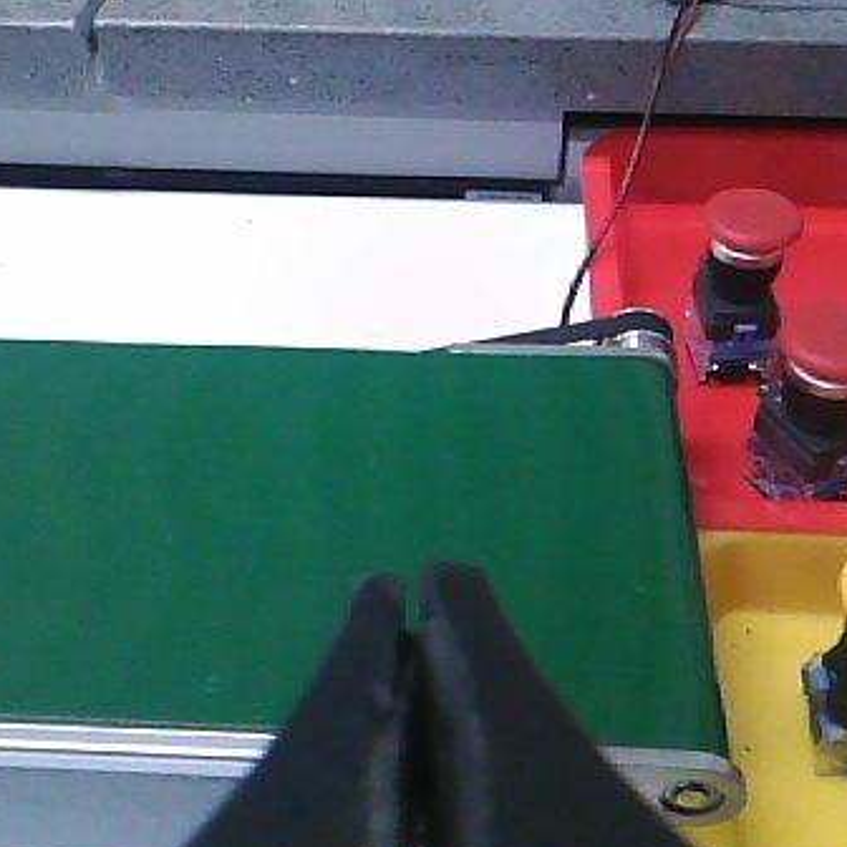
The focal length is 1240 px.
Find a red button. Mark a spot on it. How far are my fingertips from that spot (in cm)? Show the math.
Where the fingertips would meet: pixel (438, 669), depth ~ 11.7 cm
Red button: pixel (752, 220), depth ~ 47.0 cm
Forward = object depth - fingertip depth = 47.0 - 11.7 = 35.3 cm
Right of the fingertips ~ 12.8 cm
Down from the fingertips ~ -7.3 cm
Distance = sqrt(forward**2 + right**2 + down**2) = sqrt(35.3**2 + 12.8**2 + (-7.3)**2) = 38.3 cm
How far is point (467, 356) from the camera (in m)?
0.425
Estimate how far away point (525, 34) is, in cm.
55.4
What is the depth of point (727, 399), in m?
0.503
